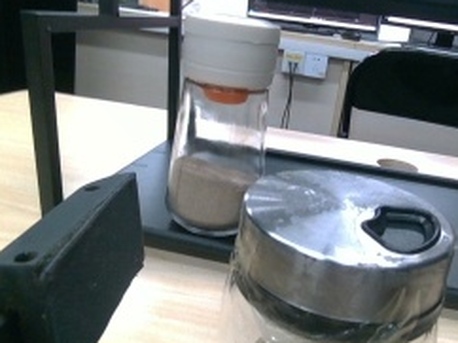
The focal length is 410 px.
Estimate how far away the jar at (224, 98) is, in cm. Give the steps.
Actual size ≈ 16.8 cm
Endpoints: (210, 235), (233, 17)
Size in the image = √((233 - 210)² + (235 - 17)²) = 219 px
Distance = focal length × actual size / size in the image = 410 × 16.8 / 219 = 31.5 cm
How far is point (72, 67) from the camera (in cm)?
147.1
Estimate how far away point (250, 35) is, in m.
0.28
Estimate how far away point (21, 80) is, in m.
1.52
